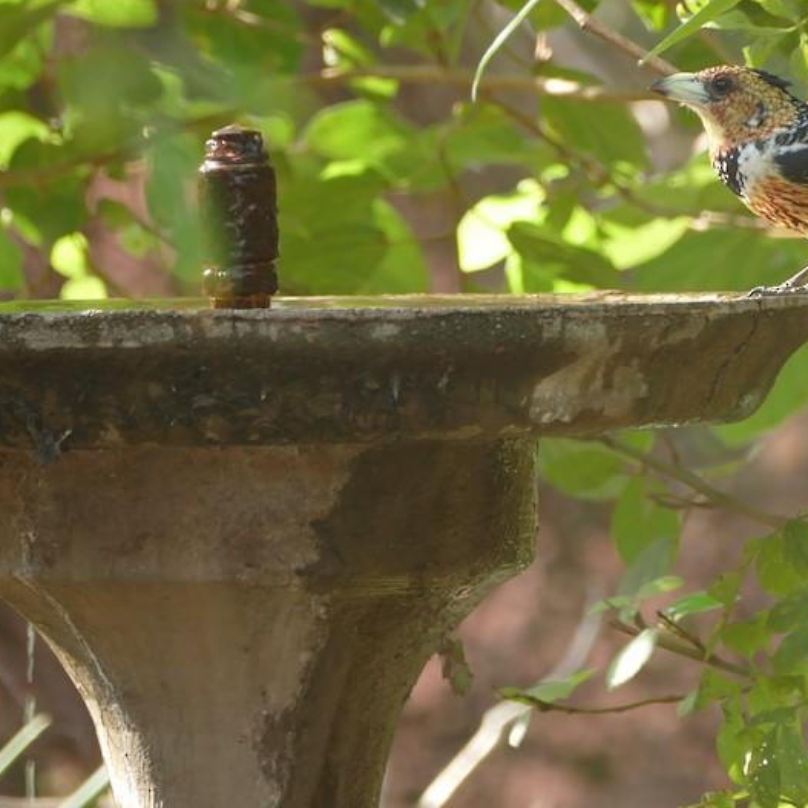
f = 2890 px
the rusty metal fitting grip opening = 0.04 m.
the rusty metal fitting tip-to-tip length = 0.10 m.
